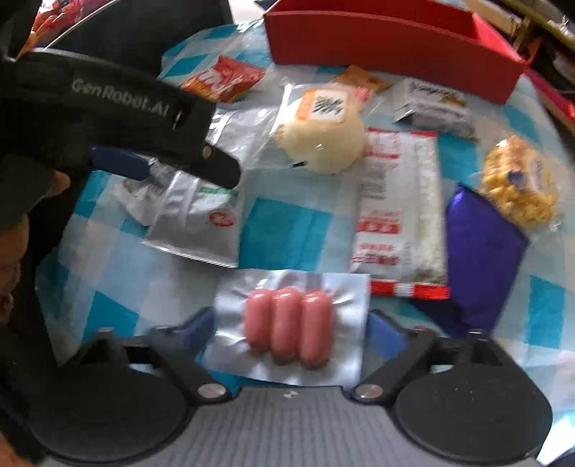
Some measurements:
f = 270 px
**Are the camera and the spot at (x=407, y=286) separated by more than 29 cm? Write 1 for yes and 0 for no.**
0

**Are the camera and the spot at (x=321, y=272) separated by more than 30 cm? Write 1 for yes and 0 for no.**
0

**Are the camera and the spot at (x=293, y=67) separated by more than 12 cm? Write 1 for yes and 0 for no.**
1

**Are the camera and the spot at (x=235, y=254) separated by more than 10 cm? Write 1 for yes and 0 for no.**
1

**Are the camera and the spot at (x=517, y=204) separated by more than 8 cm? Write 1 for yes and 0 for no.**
1

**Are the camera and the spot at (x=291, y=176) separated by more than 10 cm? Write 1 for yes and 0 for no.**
1

